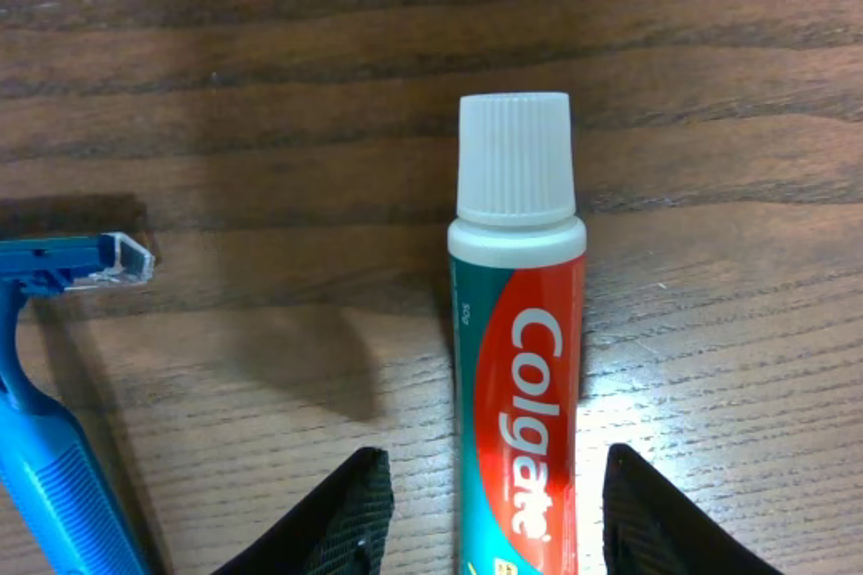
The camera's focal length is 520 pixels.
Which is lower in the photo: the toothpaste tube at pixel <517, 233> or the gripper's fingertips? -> the gripper's fingertips
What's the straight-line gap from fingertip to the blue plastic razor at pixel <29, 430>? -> 0.076m
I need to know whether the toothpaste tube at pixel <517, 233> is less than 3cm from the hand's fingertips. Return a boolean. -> false
